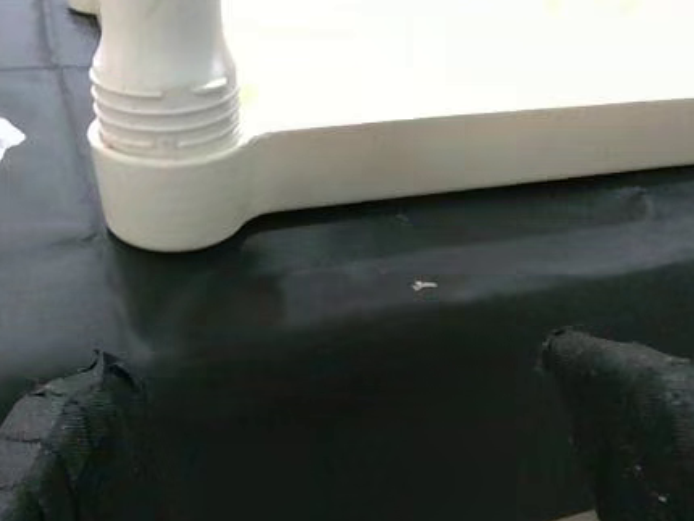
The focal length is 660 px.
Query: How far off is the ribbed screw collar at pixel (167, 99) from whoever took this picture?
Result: Approximately 220 mm
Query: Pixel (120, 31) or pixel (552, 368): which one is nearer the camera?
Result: Pixel (552, 368)
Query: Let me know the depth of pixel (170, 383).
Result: Approximately 197 mm
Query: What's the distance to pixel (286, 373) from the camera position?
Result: Approximately 210 mm
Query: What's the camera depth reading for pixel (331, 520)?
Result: Approximately 243 mm
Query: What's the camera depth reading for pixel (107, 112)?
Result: Approximately 224 mm
